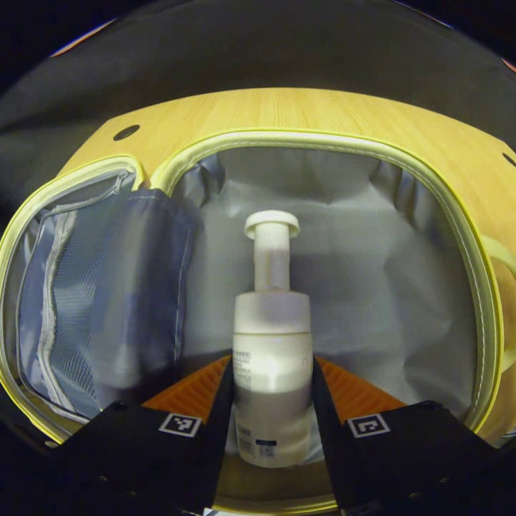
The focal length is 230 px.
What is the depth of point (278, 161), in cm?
17.3
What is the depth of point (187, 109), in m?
0.324
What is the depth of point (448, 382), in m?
0.107
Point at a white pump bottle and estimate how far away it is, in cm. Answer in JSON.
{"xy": [272, 358], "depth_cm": 10.5}
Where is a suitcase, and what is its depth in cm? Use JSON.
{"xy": [464, 236], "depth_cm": 11.9}
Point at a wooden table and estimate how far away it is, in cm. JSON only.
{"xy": [317, 115], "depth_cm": 29.6}
